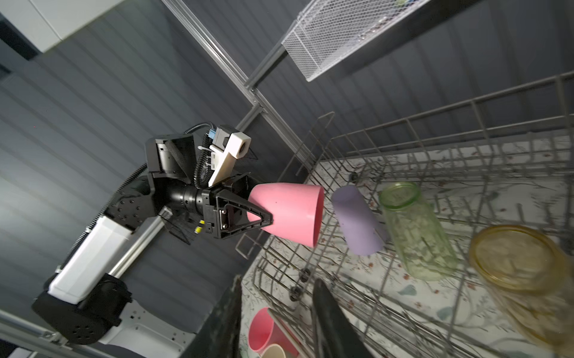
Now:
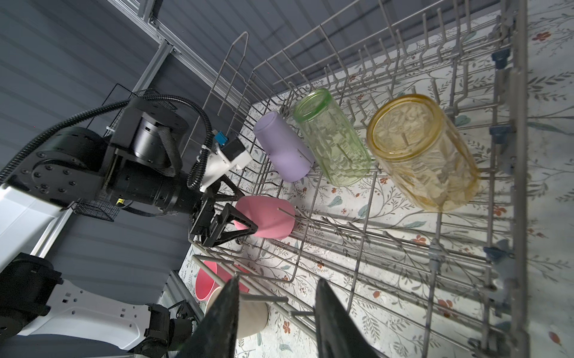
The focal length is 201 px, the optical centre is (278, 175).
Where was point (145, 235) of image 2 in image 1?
[205, 261]
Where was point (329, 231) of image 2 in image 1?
[400, 324]
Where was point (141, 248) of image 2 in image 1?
[200, 273]
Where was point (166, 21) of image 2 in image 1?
[263, 90]
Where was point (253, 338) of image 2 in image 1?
out of view
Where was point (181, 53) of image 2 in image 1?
[268, 113]
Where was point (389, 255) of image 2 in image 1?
out of view
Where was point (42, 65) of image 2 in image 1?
[176, 116]
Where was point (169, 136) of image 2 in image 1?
moved
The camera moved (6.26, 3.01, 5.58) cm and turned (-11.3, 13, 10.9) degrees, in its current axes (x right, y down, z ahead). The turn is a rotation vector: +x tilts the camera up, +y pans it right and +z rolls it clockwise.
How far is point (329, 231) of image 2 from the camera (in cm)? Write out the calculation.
Match in image 1: (400, 324)
Lens distortion: small, but non-square pixels can throw off triangulation
Estimated depth: about 38.2 cm
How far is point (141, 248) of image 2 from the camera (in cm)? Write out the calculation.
Match in image 1: (200, 273)
Lens distortion: small, but non-square pixels can throw off triangulation
Estimated depth: about 72.9 cm
